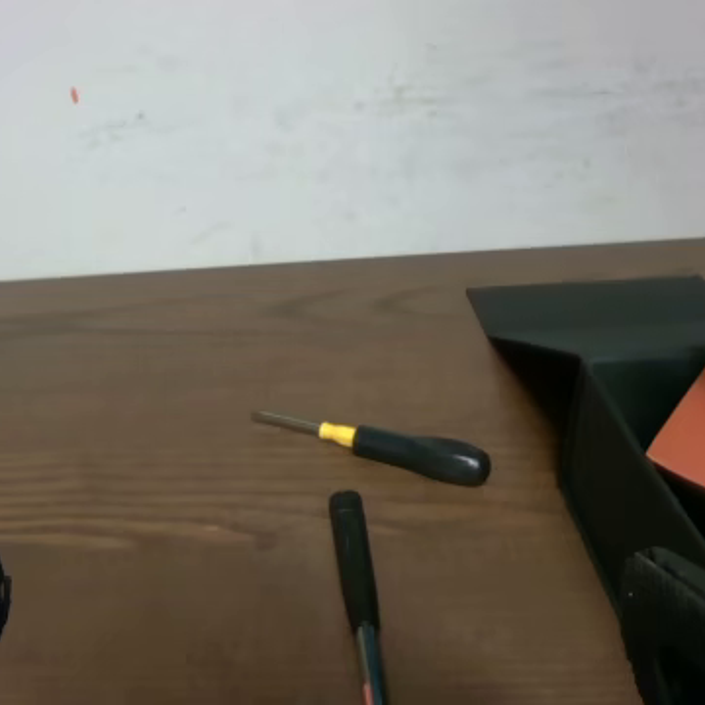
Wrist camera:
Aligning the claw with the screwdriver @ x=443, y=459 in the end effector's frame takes 7 cm right and 13 cm down.
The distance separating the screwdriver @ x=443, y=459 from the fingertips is 26 cm.
